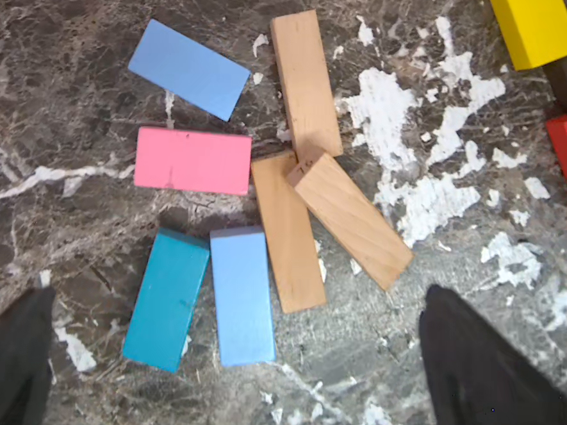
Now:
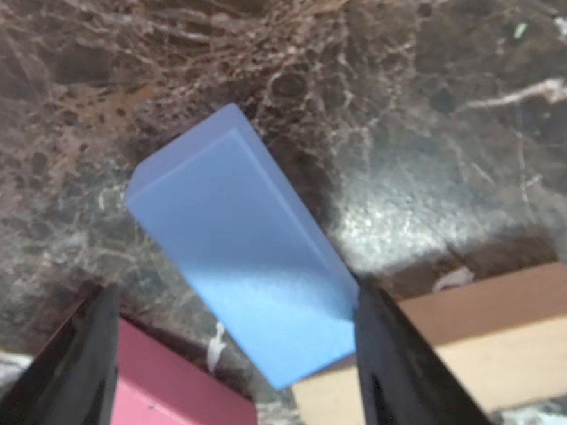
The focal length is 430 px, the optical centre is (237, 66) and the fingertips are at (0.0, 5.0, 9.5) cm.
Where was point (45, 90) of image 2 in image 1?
[62, 25]
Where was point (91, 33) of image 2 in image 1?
out of view
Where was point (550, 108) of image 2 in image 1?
out of view
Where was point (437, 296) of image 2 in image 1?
[256, 51]
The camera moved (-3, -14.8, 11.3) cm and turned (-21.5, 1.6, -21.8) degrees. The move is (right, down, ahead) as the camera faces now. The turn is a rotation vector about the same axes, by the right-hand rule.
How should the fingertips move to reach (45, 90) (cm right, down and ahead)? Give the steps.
In image 1: (62, 25)
Lens distortion: small
With the camera's turn undone = (62, 25) rotated by (21.5, -1.6, 21.8) degrees = (87, -230)
Parallax in y = -230 - 90 = -320 px
Pixels from centre = -230 - 66 = -296 px
Depth = (focal length × move down - pixels from centre × move ahead) / parallax = (430 × (-14.8) - (-296) × 11.3) / (-320) = (-6364 - (-3344.8)) / (-320) = -3019.2 / (-320) = 9.4 cm
Right of the camera = (x - centre x) × depth / focal length = (45 - 237) × 9.4 / 430 = -4.2 cm
Down from the camera = (y - centre y) × depth / focal length = (90 - 66) × 9.4 / 430 = 0.5 cm
From the fingertips = (right, down, depth) - fingertips = (-4.2, 0.5, 9.4) - (0.0, 5.0, 9.5) = (-4.2, -4.5, -0.1) cm
Between the fingers? no
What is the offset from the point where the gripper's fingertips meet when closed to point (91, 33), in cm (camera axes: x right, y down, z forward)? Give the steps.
In image 1: out of view, so can't triangulate
Estimated depth ≈ 9.4 cm
Right of the camera = (x - centre x) × depth / focal length = (91 - 237) × 9.4 / 430 = -3.2 cm
Down from the camera = (y - centre y) × depth / focal length = (33 - 66) × 9.4 / 430 = -0.7 cm
From the fingertips = (right, down, depth) - fingertips = (-3.2, -0.7, 9.4) - (0.0, 5.0, 9.5) = (-3.2, -5.7, -0.1) cm
Between the fingers? no
